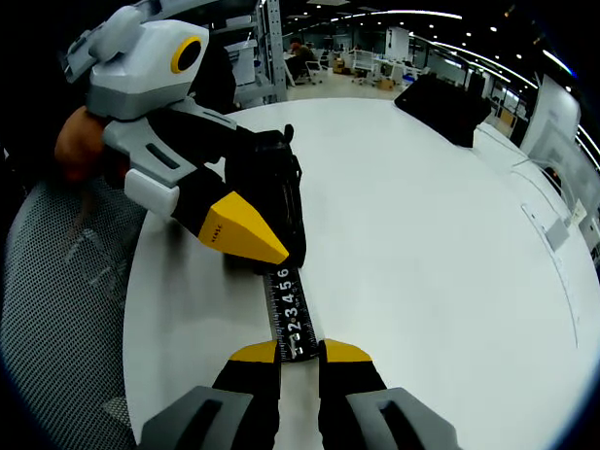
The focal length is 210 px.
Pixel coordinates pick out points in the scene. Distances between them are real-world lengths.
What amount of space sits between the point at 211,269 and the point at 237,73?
128.3cm

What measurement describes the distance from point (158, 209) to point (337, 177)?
0.196 meters

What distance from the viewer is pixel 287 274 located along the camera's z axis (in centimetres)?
14.8

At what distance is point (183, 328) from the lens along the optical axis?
133 mm

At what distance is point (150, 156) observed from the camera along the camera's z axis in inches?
3.55

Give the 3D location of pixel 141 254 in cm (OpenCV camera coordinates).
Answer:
(-18.4, 3.0, 18.6)

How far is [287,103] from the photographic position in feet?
1.554

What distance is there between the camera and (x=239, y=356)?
7.5cm

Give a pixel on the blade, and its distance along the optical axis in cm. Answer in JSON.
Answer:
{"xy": [287, 300], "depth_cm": 13.4}

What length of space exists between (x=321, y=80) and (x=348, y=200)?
416.5 cm

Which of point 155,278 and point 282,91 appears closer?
point 155,278

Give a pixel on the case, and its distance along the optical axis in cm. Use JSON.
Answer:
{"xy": [269, 192], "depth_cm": 14.1}

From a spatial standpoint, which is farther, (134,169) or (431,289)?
(431,289)

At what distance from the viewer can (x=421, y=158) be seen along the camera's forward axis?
0.260 m

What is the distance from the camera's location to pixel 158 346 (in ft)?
0.392

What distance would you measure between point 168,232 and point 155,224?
37 millimetres

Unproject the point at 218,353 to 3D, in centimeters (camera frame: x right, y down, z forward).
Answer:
(-6.1, 9.3, 12.1)

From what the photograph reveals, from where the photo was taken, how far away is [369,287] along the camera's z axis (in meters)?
0.146

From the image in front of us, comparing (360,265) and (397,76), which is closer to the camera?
(360,265)
